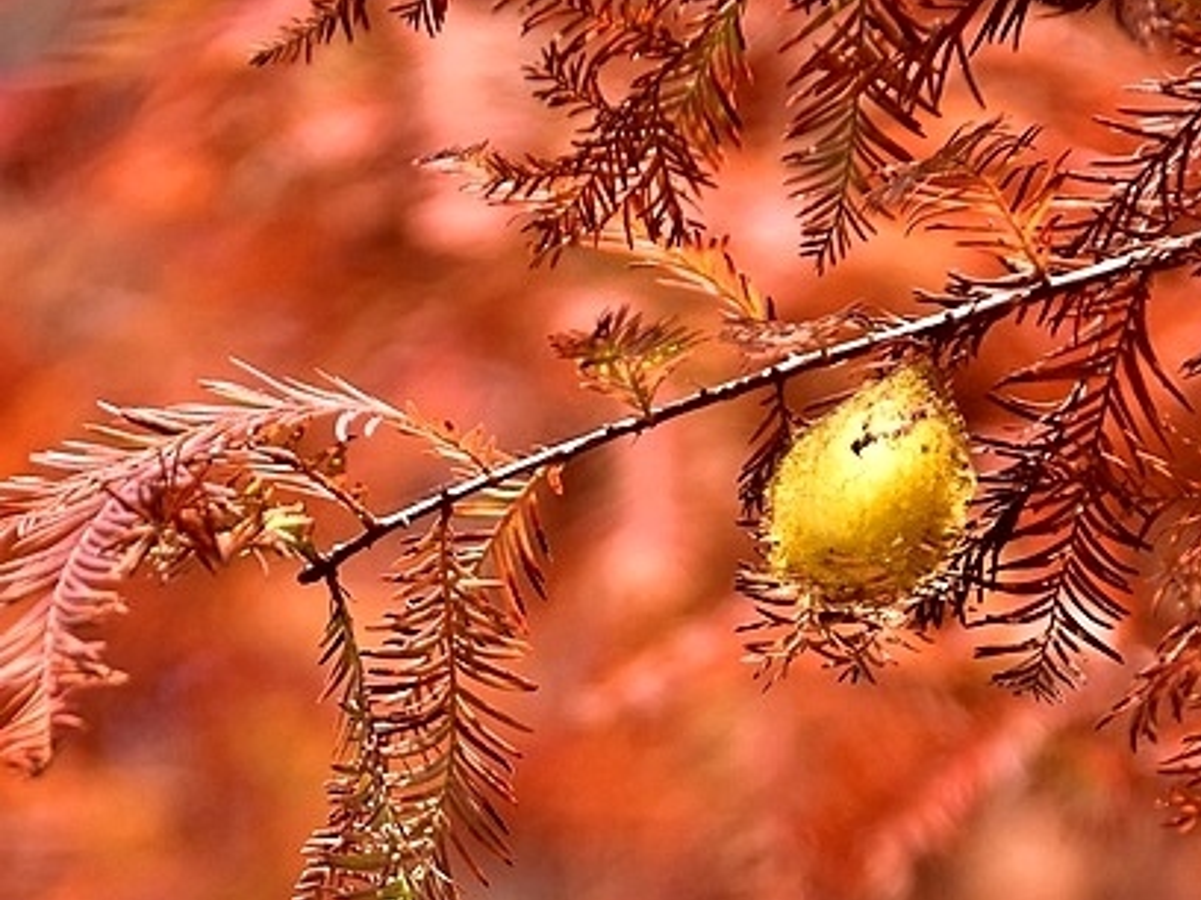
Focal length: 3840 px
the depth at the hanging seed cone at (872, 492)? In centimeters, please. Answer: 40.6cm
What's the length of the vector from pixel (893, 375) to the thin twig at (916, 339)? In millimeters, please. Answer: 5mm
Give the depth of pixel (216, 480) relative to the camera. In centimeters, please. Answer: 41.2cm
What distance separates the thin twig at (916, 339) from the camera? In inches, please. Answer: 16.4in
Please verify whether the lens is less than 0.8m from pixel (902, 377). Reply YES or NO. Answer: YES
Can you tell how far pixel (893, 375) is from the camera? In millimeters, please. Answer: 414mm
